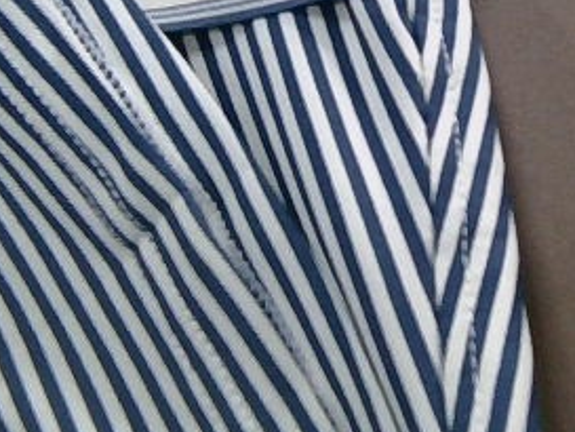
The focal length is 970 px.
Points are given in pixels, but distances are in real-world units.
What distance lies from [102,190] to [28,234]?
0.022 m

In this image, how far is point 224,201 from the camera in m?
0.199

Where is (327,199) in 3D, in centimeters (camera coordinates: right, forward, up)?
(0.8, 19.1, 0.3)

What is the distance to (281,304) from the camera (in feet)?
0.652

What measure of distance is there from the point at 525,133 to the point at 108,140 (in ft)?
0.275

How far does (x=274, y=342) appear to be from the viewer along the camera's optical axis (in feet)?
0.643

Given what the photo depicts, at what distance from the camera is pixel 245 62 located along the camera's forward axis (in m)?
0.200

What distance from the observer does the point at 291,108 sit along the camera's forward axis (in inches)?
7.67

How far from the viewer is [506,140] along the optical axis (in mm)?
196

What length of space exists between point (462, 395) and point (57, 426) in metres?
0.086

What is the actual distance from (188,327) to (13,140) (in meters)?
0.053

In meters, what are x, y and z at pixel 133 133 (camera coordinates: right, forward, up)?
(-0.030, 0.198, 0.016)

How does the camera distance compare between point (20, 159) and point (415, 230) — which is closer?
point (415, 230)

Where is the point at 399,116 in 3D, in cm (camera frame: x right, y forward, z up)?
(2.2, 18.9, 1.9)

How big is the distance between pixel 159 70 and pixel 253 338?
56 millimetres

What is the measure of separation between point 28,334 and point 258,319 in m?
0.051

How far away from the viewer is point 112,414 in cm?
20.7

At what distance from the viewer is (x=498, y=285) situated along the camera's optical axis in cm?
17.9

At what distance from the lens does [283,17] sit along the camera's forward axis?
197 mm
